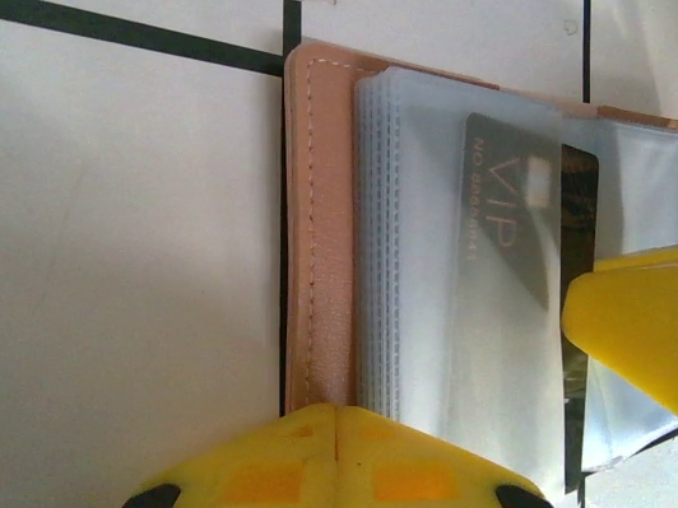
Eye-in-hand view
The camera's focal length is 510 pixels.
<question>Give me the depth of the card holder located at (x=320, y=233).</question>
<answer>It's about 0.091 metres away.</answer>
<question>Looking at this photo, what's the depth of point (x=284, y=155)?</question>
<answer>Estimated at 0.092 metres.</answer>
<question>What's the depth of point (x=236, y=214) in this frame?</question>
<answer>Looks like 0.087 metres.</answer>
